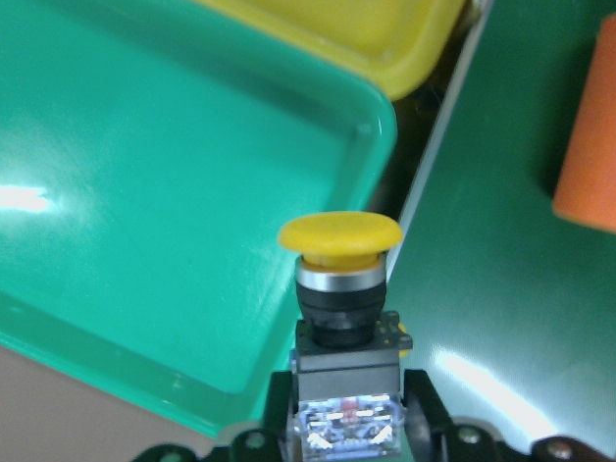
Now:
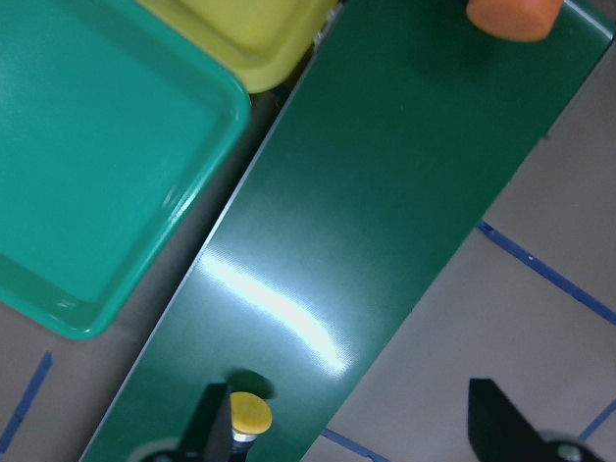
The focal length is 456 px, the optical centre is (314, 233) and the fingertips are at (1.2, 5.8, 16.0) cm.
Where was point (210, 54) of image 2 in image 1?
[336, 62]
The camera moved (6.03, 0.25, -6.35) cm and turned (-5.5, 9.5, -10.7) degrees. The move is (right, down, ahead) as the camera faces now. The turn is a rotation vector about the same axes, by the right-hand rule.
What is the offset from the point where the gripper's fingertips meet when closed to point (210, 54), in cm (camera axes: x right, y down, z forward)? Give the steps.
Match in image 1: (336, 62)
Lens distortion: small
With the camera's turn undone = (336, 62) rotated by (5.5, -9.5, 10.7) degrees = (297, 11)
Disparity in x = 297 - 210 = 87 px
Pixels from centre = 297 - 314 = -17 px
Depth = (focal length * move right - pixels from centre * move ahead) / disparity = (456 * 6.03 - (-17) * (-6.35)) / 87 = (2749.68 - 107.95) / 87 = 2641.73 / 87 = 30.4 cm
Right of the camera = (x - centre x) * depth / focal length = (210 - 314) * 30.4 / 456 = -6.9 cm
Down from the camera = (y - centre y) * depth / focal length = (54 - 233) * 30.4 / 456 = -11.9 cm
Offset = (right, down, depth) - fingertips = (-6.9, -11.9, 30.4) - (1.2, 5.8, 16.0) = (-8.1, -17.7, 14.4) cm
Is that point where the fingertips would close? no
